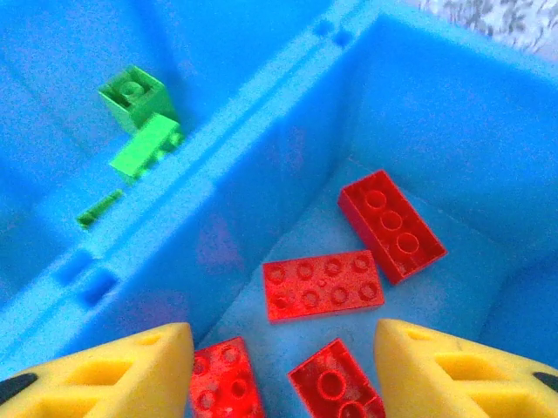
If I tell a helper to swap the red plastic brick at column 382, row 217 with the green lego at column 159, row 137, in which direction would they carry the green lego at column 159, row 137 across the image, left or right? Format: JSON
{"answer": "right"}

Suppose the camera faces due south. Is the red plastic brick at column 382, row 217 on the west or east side of the green lego at column 159, row 137? Format: JSON
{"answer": "west"}

